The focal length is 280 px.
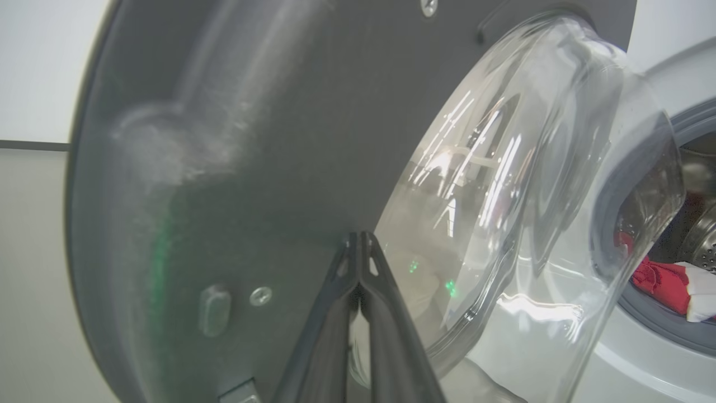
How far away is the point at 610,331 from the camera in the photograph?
404 mm

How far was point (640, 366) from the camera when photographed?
384 mm

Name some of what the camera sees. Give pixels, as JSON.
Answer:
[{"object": "pale wall", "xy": [33, 67]}]

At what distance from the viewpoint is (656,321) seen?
37.2cm

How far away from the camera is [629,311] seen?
38.7cm
